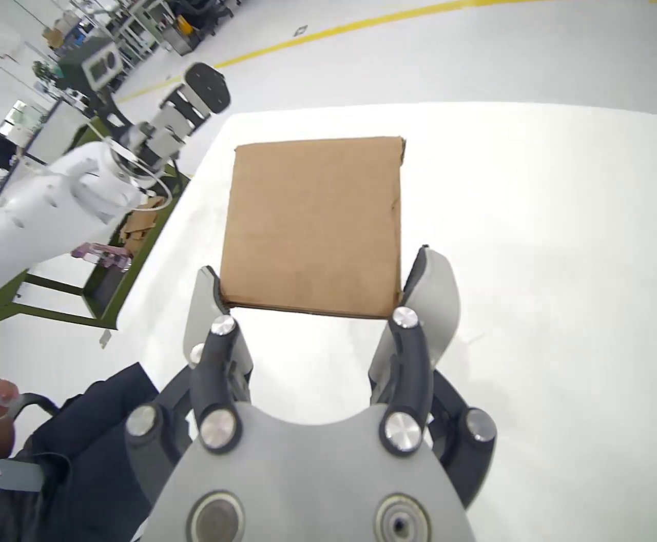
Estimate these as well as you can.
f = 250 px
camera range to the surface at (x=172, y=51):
318.6 centimetres
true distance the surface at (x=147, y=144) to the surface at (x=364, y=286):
33.2 centimetres
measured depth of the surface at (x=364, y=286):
9.2 centimetres
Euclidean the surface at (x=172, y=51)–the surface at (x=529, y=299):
473.4 centimetres
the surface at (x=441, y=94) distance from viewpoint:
108.3 centimetres
